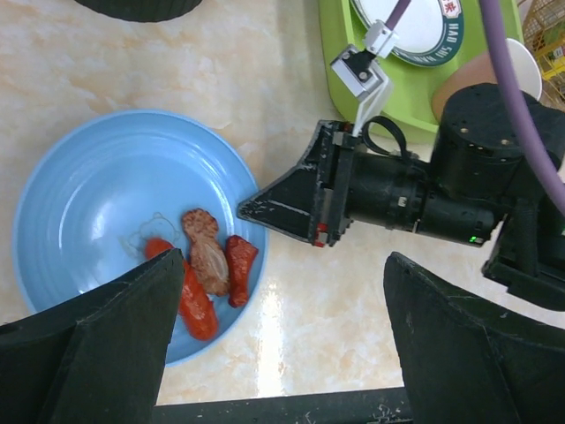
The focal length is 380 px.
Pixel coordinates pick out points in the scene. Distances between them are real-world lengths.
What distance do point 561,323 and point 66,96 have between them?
26.63 inches

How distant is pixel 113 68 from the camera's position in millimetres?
347

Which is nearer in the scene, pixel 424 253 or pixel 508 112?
pixel 508 112

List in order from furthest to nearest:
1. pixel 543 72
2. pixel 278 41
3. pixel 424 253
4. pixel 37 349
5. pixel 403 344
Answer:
pixel 543 72
pixel 424 253
pixel 278 41
pixel 403 344
pixel 37 349

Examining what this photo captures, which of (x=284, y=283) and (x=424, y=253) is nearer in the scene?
(x=284, y=283)

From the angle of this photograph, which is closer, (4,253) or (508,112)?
(508,112)

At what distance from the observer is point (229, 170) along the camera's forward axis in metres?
0.348

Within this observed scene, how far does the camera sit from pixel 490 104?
0.221 m

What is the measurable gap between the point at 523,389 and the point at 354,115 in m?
0.381

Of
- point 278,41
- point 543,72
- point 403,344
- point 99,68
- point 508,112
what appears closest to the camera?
point 403,344

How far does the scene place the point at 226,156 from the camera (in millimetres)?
343

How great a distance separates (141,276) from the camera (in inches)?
4.47

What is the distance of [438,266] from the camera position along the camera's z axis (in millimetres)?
466

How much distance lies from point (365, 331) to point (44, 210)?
0.320 m

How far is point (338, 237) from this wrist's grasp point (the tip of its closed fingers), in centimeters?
16.0

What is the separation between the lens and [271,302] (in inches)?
14.47

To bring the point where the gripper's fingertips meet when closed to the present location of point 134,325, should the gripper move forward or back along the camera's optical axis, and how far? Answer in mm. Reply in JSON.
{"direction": "back", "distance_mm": 48}

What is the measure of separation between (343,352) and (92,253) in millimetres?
257

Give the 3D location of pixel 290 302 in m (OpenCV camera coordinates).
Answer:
(0.007, 0.089, 0.376)

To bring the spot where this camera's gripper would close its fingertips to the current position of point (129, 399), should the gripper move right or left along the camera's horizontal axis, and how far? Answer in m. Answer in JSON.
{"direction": "left", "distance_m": 0.039}

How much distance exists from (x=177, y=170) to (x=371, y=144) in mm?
169

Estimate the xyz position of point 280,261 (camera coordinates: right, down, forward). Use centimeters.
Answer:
(-0.2, 4.9, 38.0)

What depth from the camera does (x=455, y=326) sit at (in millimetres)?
87

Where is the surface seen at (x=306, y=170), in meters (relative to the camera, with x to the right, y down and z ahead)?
(0.020, -0.034, 0.314)

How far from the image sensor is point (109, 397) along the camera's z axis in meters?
0.088

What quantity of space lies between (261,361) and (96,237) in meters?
0.183

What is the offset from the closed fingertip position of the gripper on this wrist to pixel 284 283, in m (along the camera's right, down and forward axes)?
(0.003, 0.051, 0.228)
